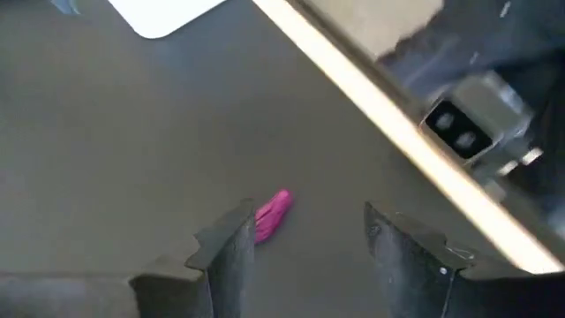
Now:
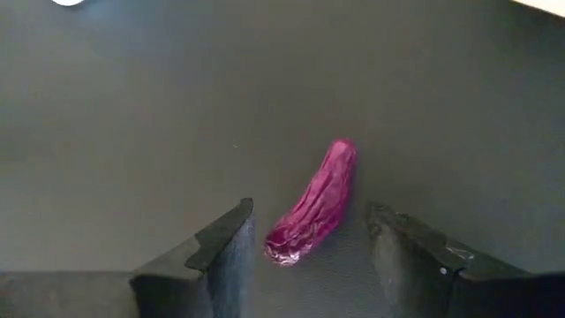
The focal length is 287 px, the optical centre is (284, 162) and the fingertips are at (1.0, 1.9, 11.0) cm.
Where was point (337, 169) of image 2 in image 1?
[274, 210]
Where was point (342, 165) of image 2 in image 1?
[279, 206]
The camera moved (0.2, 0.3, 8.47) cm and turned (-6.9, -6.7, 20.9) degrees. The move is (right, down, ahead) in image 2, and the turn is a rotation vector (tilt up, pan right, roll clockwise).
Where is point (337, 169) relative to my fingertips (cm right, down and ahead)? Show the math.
Match in image 1: (274, 210)
Lens distortion: small
With the camera's turn undone = (274, 210) rotated by (6.9, 6.7, -20.9) degrees = (318, 170)
Parallax in x = 318 - 337 = -19 px
Pixels from centre = 318 - 284 = 34 px
Depth = (focal length * move right - pixels from centre * move ahead) / parallax = (287 * 0.2 - 34 * 8.47) / (-19) = (57.4 - 287.98) / (-19) = -230.58 / (-19) = 12.1 cm
Right of the camera = (x - centre x) * depth / focal length = (337 - 284) * 12.1 / 287 = 2.2 cm
Down from the camera = (y - centre y) * depth / focal length = (169 - 162) * 12.1 / 287 = 0.3 cm
Offset = (right, down, depth) - fingertips = (2.2, 0.3, 12.1) - (1.0, 1.9, 11.0) = (1.2, -1.6, 1.1) cm
Would closing now pinch that exact spot? no
